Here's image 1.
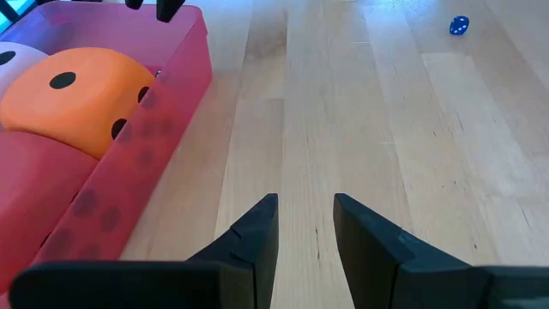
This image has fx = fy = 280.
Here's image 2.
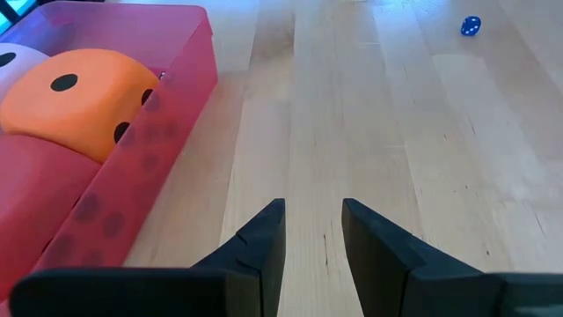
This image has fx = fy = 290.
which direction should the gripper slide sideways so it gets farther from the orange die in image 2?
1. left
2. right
2
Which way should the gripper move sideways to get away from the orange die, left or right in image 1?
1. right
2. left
1
